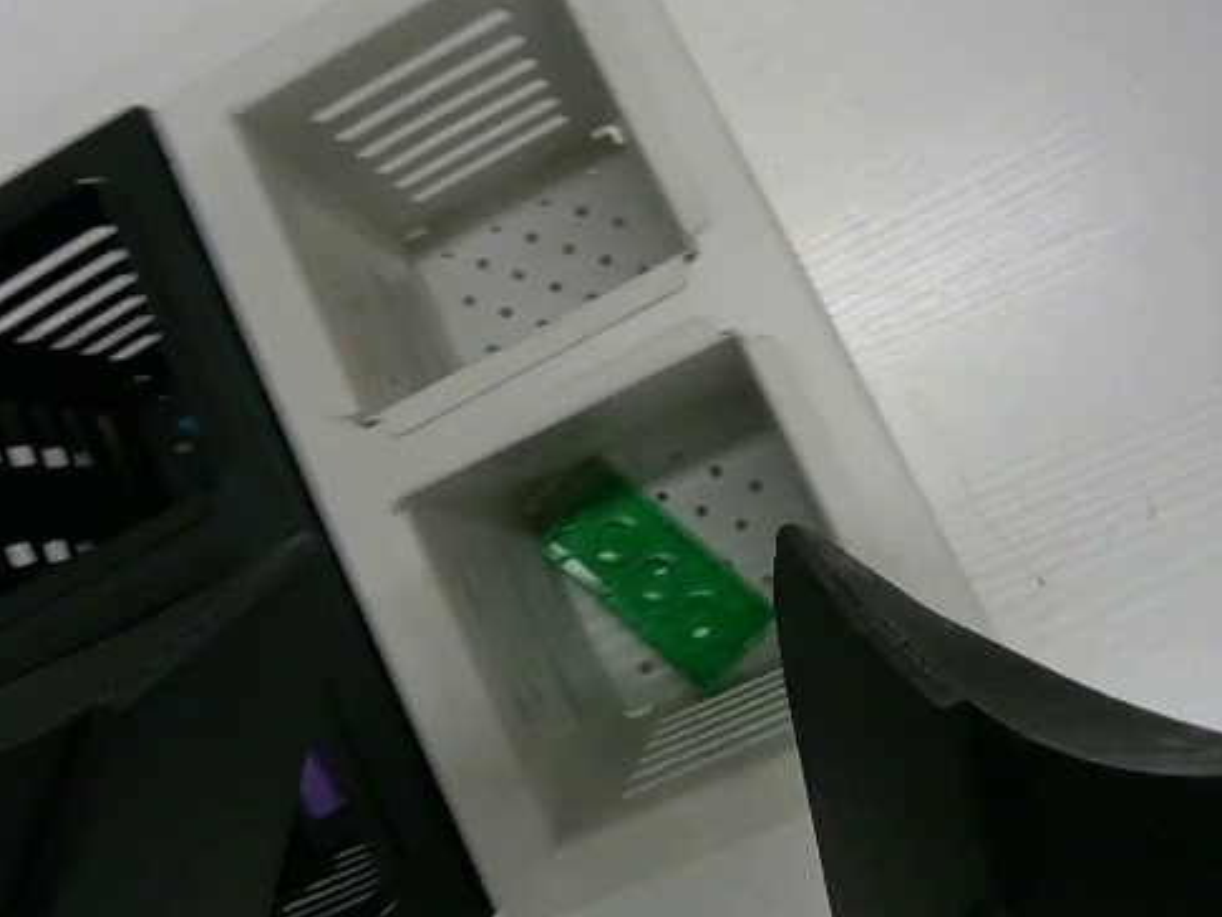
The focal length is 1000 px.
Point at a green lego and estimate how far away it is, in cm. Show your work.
Location: (656, 570)
Opposite edges: (575, 503), (744, 655)
Size in pixels = √((744 − 575)² + (655 − 503)²) = 227 px
Physical size ≈ 6.4 cm
Depth = focal length × physical size ÷ size in pixels = 1000 × 6.4 ÷ 227 = 28.2 cm
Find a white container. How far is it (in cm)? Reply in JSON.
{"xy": [532, 404], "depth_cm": 19.4}
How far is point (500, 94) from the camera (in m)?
0.26
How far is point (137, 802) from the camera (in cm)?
8.5
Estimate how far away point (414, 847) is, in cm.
19.5
